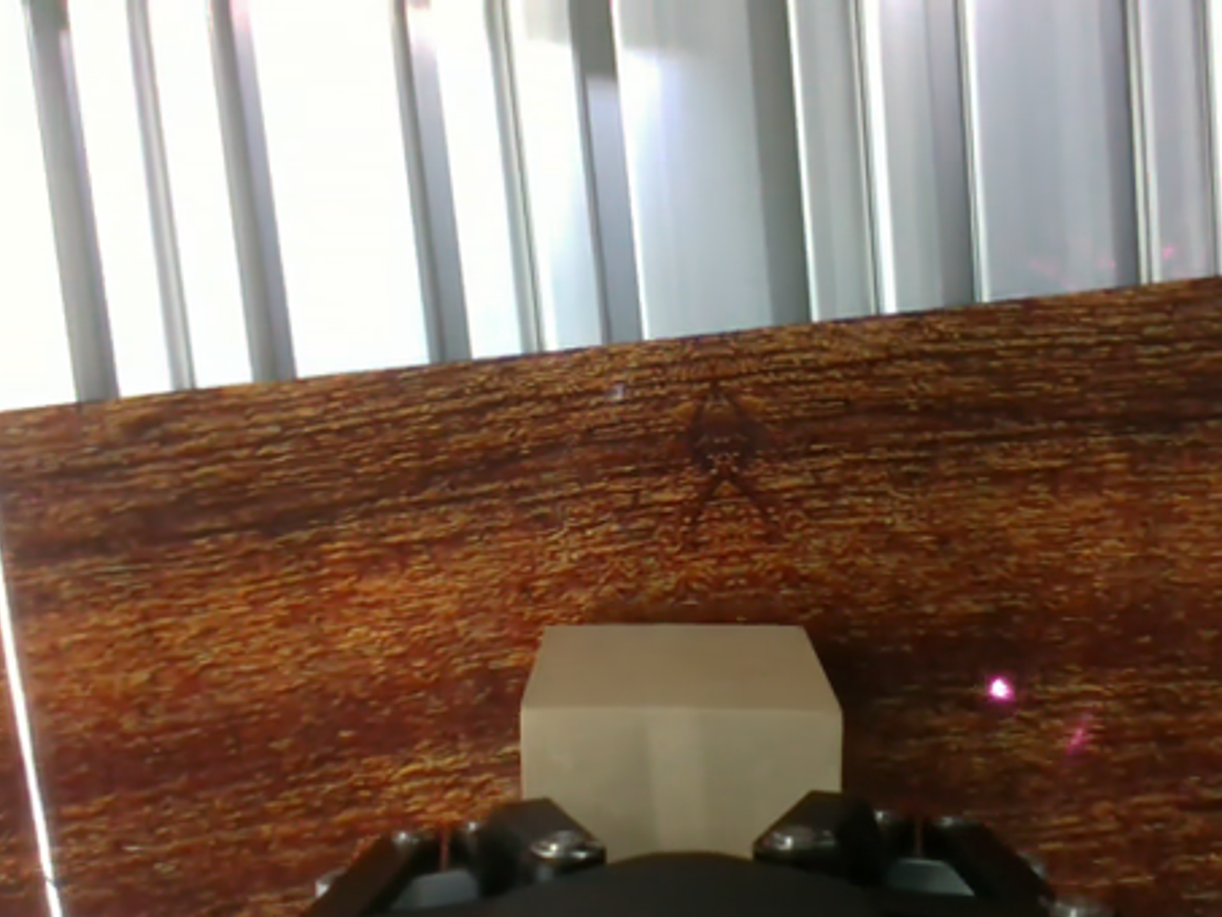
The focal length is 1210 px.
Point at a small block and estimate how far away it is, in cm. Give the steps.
Location: (678, 734)
Opposite edges: (521, 741), (842, 741)
Span in the image = 842 - 521 = 321 px
Real span: about 5.1 cm
Distance from the camera = focal length * real span / span in the image = 1210 * 5.1 / 321 = 19.2 cm
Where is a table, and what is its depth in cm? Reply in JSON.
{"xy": [1126, 513], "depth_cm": 28.8}
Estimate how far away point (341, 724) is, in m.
0.287
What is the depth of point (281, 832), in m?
0.288
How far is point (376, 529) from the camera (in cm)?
28.3
